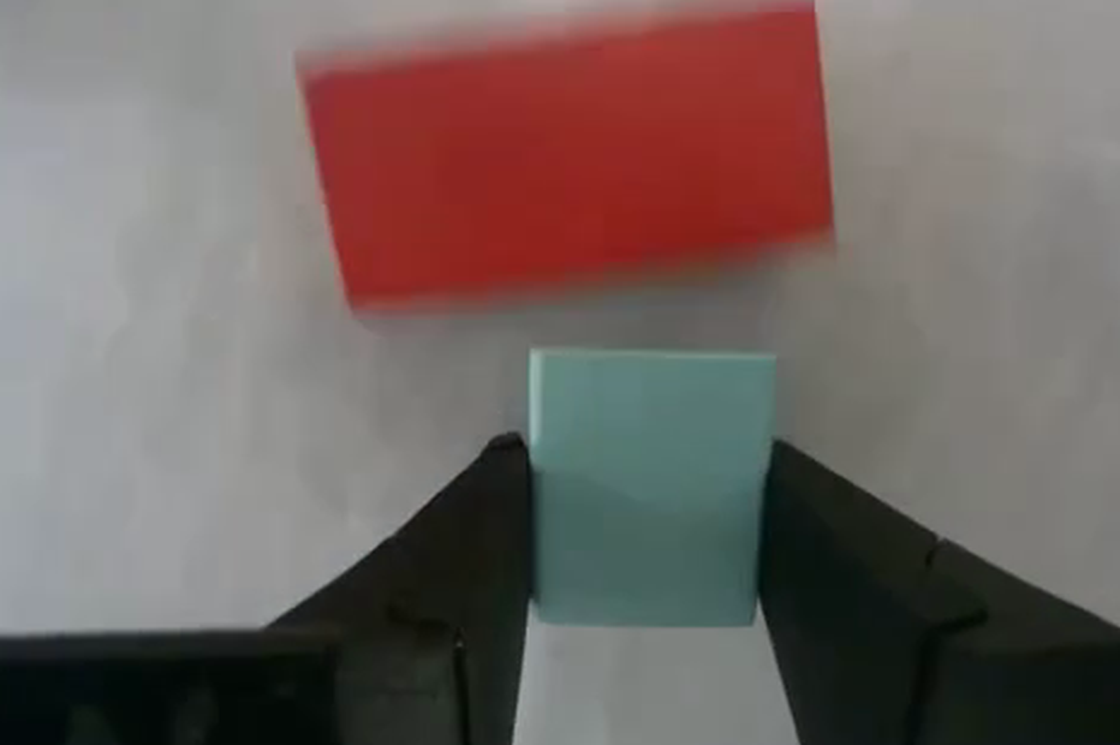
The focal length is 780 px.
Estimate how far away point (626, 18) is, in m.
0.104
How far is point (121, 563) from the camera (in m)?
0.113
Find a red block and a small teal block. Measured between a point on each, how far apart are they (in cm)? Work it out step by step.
Red block: at (570, 150), depth ≈ 9.1 cm
Small teal block: at (652, 486), depth ≈ 9.7 cm
Offset across the image ≈ 4.2 cm
Depth offset = 9.7 − 9.1 = 0.6 cm
Total distance = √(offset across the image² + depth offset²) = √(4.2² + 0.6²) = 4.2 cm
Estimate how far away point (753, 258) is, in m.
0.111
